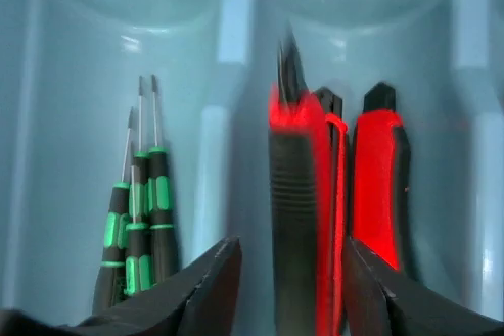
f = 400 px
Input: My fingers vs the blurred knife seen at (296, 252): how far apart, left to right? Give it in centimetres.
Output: 0.3 cm right
